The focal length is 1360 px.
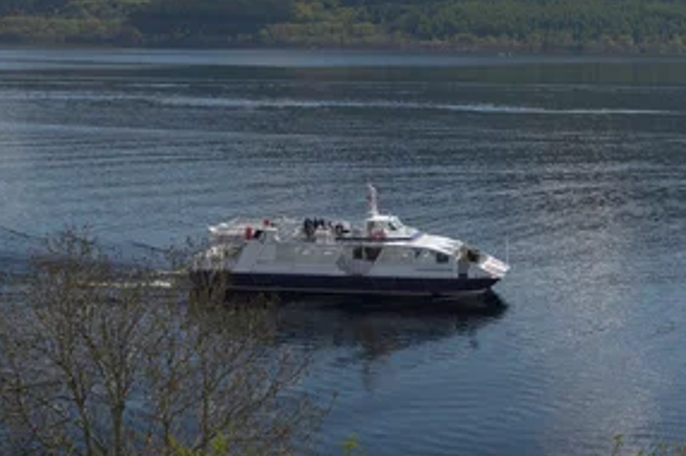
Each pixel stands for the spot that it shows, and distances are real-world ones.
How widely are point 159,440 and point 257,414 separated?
4.66 metres

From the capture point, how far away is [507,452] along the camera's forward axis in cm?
6504

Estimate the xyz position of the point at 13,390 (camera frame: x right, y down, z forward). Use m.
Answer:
(-12.81, 6.32, 54.55)

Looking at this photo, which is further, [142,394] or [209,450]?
[142,394]

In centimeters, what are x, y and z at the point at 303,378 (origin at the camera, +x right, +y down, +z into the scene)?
(-226, 872, 7974)

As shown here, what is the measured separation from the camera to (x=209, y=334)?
188ft

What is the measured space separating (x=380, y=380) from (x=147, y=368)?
2661 centimetres

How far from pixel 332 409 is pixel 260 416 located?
32.9ft

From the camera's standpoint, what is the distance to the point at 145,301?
62631 mm

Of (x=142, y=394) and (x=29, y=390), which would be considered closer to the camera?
(x=29, y=390)

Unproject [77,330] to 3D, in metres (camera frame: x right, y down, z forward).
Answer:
(-10.39, 4.02, 54.83)

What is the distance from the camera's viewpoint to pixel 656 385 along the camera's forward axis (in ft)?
250

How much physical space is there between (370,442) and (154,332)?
13916 mm

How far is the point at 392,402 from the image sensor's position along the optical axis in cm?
7487

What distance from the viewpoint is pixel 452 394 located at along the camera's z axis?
249 ft

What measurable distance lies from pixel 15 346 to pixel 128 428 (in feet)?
28.1

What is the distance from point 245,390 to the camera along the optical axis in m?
58.3

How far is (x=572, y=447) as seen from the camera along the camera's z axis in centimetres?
6558

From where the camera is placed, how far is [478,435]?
2675 inches

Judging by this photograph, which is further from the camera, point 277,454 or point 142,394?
point 142,394

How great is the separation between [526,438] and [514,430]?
126 centimetres
